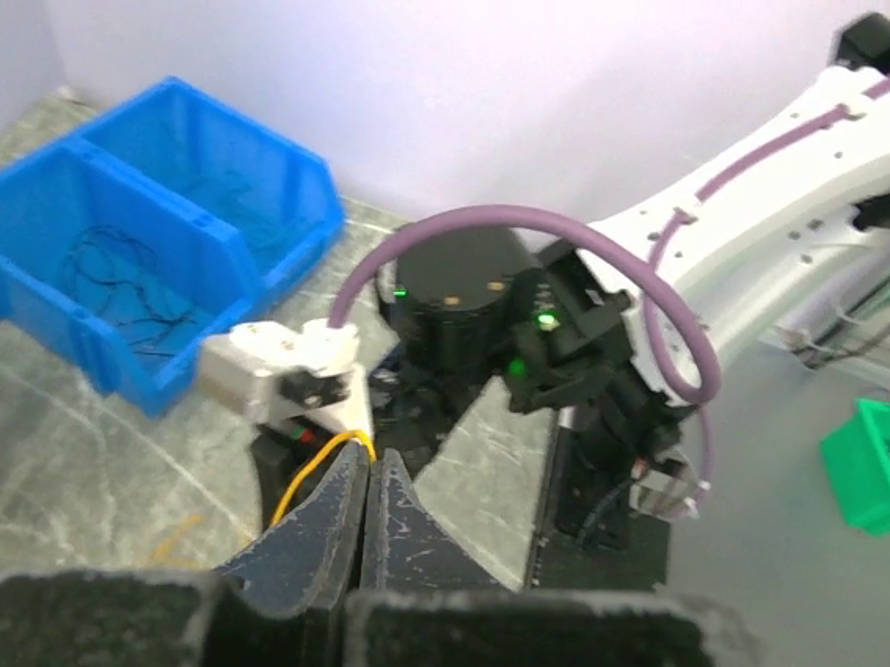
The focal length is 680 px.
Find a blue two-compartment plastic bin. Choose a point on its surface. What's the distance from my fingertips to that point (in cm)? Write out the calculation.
Where the fingertips would meet: pixel (375, 460), depth ≈ 14.9 cm
Blue two-compartment plastic bin: pixel (143, 234), depth ≈ 66.7 cm
Ahead = object depth - fingertip depth = 66.7 - 14.9 = 51.8 cm
Right of the fingertips ≈ -25.0 cm
Down from the fingertips ≈ -16.2 cm
Straight-line distance = sqrt(ahead^2 + right^2 + down^2) = sqrt(51.8^2 + (-25.0)^2 + (-16.2)^2) = 59.8 cm
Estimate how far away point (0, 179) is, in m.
0.598
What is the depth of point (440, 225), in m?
0.315
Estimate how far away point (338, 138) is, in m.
0.831
